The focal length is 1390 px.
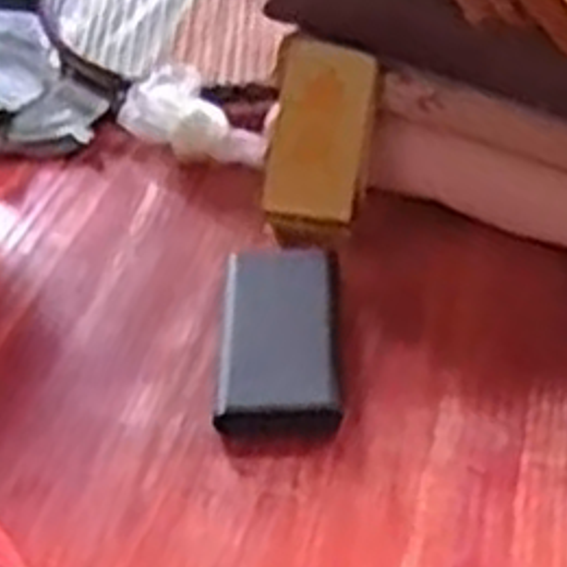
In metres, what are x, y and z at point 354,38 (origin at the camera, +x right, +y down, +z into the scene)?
(0.042, -0.142, 0.831)

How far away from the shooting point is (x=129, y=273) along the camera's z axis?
82.2cm

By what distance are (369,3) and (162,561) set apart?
0.359 m

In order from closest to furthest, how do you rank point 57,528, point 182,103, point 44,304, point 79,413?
point 57,528 → point 79,413 → point 44,304 → point 182,103

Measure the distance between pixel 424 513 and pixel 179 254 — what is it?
0.269 meters

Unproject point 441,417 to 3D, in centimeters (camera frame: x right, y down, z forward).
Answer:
(8.0, 6.7, 69.9)

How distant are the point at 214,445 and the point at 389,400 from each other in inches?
3.65

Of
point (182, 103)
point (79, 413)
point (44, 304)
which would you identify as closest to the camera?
point (79, 413)

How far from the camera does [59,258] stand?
840 millimetres

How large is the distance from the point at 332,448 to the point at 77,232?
0.852 ft

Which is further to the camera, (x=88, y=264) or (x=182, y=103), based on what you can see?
(x=182, y=103)

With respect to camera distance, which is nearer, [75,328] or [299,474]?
[299,474]

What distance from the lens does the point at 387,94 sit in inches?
32.84

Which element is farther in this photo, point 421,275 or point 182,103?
point 182,103

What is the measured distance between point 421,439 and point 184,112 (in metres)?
0.332

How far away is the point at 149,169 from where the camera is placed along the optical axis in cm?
93.1

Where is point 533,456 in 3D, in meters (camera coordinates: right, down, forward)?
(0.121, 0.084, 0.667)

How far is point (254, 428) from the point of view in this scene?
27.28 inches

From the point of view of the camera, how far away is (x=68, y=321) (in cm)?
78.7

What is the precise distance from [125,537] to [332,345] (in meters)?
0.168

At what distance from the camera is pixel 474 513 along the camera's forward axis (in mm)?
636

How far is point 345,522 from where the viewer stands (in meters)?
0.639

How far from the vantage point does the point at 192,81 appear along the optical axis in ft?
3.092
